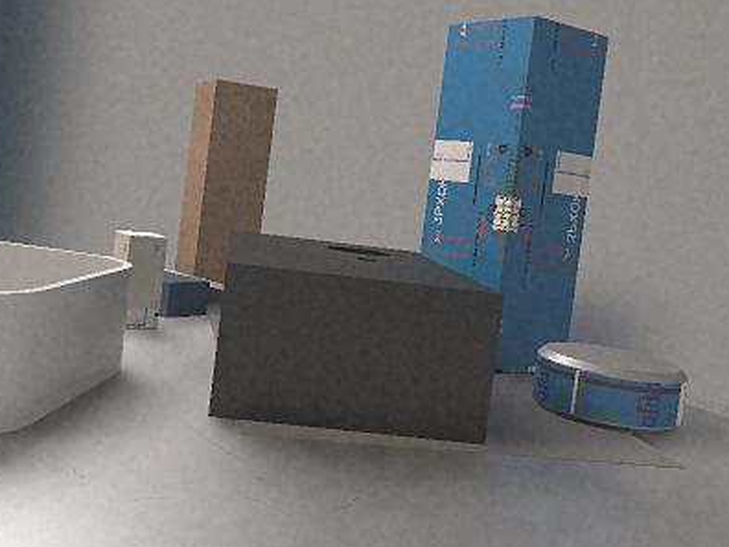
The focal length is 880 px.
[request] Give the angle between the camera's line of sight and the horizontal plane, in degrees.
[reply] Approx. 6 deg.
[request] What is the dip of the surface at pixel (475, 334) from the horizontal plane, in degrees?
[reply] Approx. 90 deg.
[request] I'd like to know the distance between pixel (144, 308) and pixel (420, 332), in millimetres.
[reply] Approx. 254 millimetres.
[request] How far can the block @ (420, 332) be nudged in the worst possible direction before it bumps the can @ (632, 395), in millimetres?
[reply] Approx. 57 millimetres.
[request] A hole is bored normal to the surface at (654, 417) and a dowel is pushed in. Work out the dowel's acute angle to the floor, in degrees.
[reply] Approx. 0 deg.
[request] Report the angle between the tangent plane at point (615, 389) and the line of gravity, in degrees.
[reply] Approx. 0 deg.
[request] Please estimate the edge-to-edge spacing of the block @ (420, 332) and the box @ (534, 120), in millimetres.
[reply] Approx. 22 millimetres.
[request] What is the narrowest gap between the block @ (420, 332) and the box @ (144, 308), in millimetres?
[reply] Approx. 43 millimetres.
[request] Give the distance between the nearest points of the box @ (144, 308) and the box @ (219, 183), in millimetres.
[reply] Approx. 133 millimetres.
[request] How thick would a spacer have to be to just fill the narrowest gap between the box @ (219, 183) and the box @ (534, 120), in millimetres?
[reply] Approx. 181 millimetres.
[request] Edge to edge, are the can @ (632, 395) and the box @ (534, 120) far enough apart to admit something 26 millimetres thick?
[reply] Yes.
